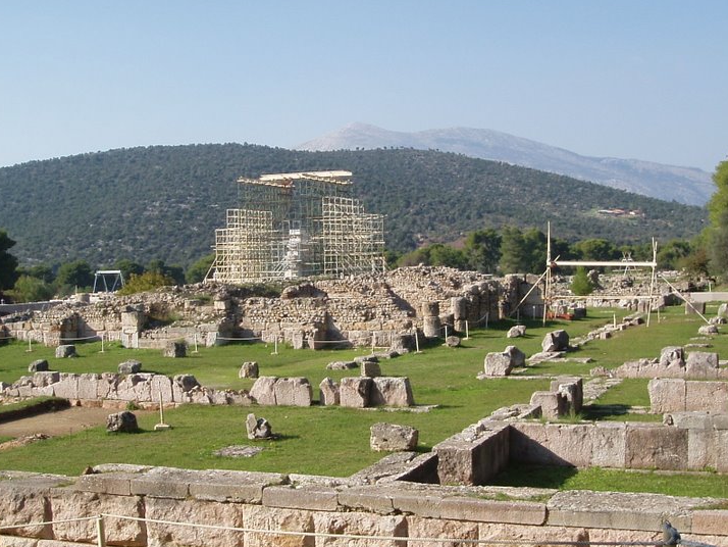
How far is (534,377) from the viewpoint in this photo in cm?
1949

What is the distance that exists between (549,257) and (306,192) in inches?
1091

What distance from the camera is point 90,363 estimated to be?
27054 mm

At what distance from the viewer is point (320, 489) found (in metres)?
7.16

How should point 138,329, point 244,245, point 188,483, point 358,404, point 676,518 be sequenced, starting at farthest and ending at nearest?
point 244,245
point 138,329
point 358,404
point 188,483
point 676,518

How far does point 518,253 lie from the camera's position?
79365 millimetres

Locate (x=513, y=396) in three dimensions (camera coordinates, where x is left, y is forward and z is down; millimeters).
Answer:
(-2750, 16994, 2264)

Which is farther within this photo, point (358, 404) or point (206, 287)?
point (206, 287)

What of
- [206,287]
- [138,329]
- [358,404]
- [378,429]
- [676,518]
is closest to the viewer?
[676,518]

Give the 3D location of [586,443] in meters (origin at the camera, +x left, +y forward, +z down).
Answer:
(-2.65, 10.95, 2.02)

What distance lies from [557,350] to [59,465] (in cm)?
1527

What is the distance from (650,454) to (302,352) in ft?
62.0

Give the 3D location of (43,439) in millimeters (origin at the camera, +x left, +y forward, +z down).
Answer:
(5083, 14591, 2627)

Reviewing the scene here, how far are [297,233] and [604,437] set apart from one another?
5115 cm

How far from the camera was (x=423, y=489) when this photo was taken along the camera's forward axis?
7138mm

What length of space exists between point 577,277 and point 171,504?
4430cm

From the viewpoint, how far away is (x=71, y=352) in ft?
96.2

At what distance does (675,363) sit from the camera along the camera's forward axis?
18.9 meters

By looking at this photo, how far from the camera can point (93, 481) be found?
7807mm

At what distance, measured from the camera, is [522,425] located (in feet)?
36.7

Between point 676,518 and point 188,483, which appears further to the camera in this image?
point 188,483

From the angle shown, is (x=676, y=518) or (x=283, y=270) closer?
(x=676, y=518)

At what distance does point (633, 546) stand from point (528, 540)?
0.69m
